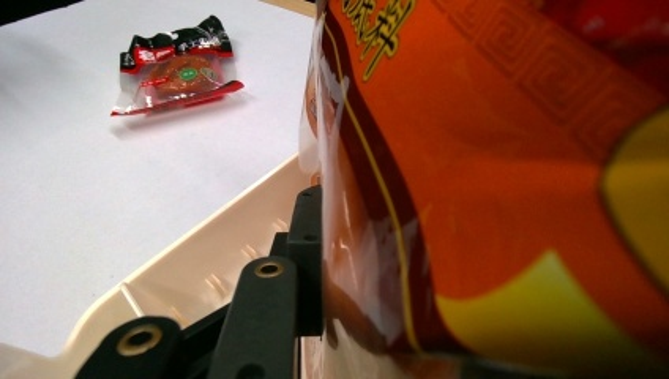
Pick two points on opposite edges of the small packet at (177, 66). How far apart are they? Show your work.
True size ≈ 12.2 cm
Edge pixels: (120, 81), (232, 53)
Size in the image = √((232 - 120)² + (81 - 53)²) = 115 px
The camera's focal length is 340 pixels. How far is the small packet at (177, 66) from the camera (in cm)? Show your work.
Depth = focal length · true size / size in the image = 340 · 12.2 / 115 = 36.1 cm
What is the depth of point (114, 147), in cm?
29.1
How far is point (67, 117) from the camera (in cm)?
32.3
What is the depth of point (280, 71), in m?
0.36
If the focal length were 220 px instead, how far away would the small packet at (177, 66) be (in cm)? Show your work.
Depth = focal length · true size / size in the image = 220 · 12.2 / 115 = 23.3 cm
